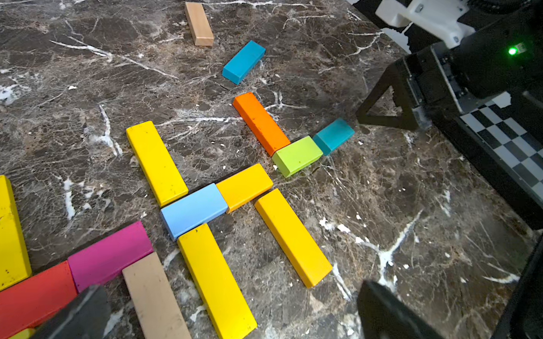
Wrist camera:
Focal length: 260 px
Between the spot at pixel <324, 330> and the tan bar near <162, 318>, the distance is 6in.
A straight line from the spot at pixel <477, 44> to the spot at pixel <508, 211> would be 12in long.
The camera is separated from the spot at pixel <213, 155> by 12in.
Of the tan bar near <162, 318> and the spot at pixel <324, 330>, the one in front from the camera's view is the tan bar near <162, 318>.
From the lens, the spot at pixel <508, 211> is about 18in away.
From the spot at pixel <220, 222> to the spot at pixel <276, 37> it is 14in.
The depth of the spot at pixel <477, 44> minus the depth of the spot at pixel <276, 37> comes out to -9in.
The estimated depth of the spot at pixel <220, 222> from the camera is 10in.
